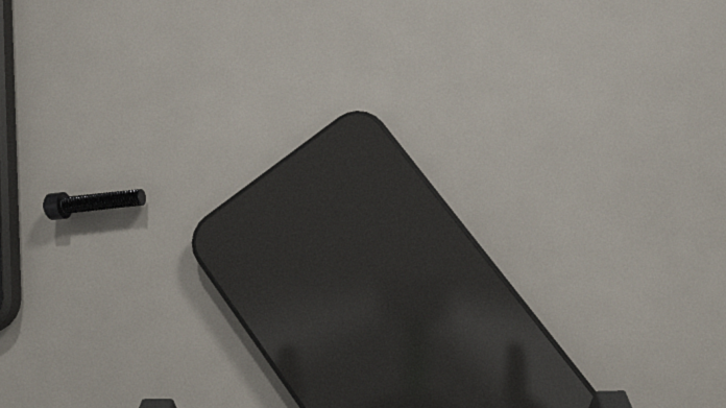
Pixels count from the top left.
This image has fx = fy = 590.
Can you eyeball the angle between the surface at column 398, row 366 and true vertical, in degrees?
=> 90
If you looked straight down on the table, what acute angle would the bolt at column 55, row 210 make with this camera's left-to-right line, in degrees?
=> 5
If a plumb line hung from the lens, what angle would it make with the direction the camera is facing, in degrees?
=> 10
